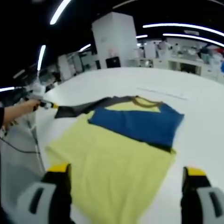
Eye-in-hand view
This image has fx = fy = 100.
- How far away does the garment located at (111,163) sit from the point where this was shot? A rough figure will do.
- 0.21 m
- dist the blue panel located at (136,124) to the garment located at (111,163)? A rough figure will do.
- 0.14 m
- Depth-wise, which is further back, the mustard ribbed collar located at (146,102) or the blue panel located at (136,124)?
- The mustard ribbed collar
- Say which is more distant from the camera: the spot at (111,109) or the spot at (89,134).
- The spot at (111,109)
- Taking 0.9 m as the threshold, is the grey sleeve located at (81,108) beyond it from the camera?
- No
